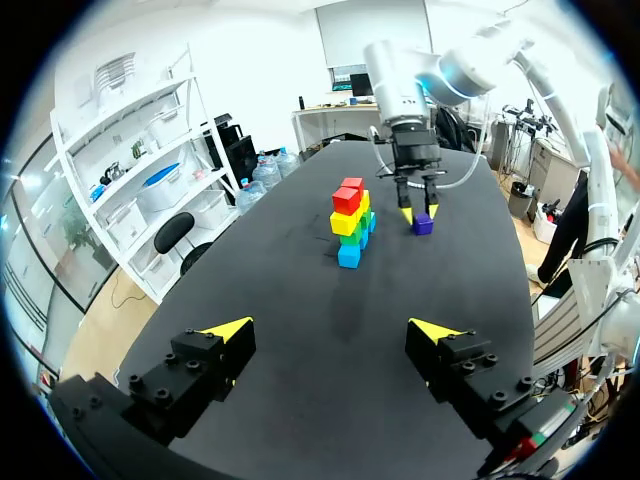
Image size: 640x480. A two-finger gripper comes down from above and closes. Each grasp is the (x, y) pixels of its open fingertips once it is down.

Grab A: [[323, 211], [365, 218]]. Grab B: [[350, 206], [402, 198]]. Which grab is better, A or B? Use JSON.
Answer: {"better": "A", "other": "finger_hits_object"}

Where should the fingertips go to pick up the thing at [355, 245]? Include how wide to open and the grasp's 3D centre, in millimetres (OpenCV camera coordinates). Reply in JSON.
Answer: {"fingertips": [[329, 200], [374, 206]], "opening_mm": 78, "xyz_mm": [35, -67, 338]}

